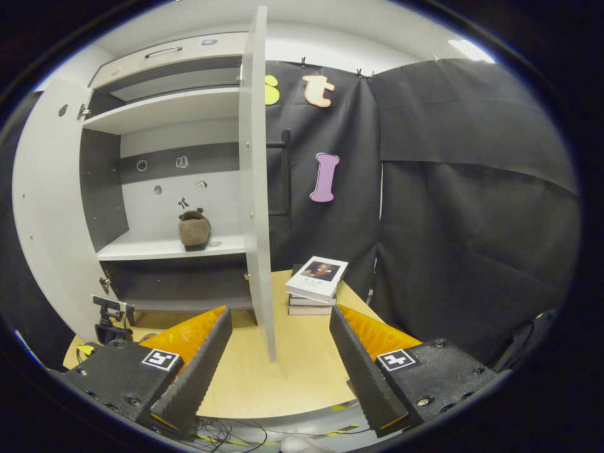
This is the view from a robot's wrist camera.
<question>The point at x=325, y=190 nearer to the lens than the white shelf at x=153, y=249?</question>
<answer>No</answer>
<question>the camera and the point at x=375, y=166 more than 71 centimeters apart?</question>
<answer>Yes</answer>
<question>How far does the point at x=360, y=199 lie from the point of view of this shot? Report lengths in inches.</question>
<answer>It's 45.6 inches away.</answer>
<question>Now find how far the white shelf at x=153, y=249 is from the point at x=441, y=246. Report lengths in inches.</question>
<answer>About 45.9 inches.</answer>
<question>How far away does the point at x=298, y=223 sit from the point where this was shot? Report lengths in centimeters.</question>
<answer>Close to 108.9 centimeters.</answer>
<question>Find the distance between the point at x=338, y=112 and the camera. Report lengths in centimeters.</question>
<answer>Its depth is about 100.5 centimeters.</answer>
